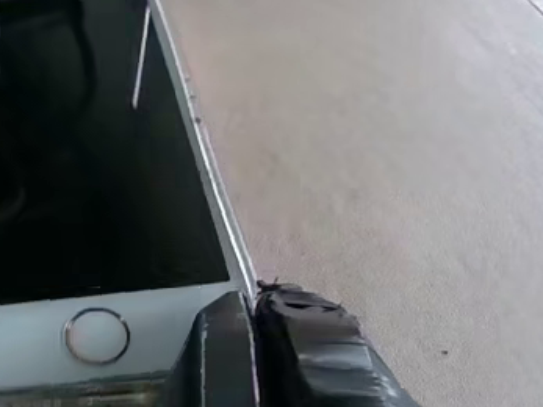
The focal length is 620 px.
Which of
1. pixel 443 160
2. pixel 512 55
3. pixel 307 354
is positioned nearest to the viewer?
pixel 307 354

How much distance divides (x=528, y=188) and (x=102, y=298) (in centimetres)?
11.0

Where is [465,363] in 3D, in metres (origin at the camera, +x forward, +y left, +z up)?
(0.121, -0.037, -0.031)

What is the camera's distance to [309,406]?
0.064 m

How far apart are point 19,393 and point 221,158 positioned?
0.068 meters

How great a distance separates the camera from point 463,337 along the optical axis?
0.124 metres

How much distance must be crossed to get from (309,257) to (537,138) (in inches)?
3.29

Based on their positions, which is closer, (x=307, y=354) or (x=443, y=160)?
(x=307, y=354)

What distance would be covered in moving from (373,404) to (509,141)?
0.121 meters

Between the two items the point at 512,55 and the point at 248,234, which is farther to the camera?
the point at 512,55

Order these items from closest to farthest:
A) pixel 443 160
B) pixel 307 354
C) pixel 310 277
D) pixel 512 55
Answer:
1. pixel 307 354
2. pixel 310 277
3. pixel 443 160
4. pixel 512 55

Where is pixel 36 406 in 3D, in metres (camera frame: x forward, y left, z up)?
(0.086, 0.035, -0.030)

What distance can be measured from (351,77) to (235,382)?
11.6cm

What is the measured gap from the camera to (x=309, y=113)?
152 mm

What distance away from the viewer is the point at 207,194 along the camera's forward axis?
12.1 cm

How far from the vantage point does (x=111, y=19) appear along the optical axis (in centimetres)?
14.1

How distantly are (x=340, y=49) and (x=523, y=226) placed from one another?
66 millimetres

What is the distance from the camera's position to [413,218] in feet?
0.461

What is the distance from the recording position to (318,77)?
0.163 m

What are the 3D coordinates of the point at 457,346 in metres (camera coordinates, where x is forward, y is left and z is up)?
(0.123, -0.036, -0.028)

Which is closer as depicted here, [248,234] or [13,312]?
[13,312]

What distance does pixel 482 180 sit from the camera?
0.512ft

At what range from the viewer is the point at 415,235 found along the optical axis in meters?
0.137
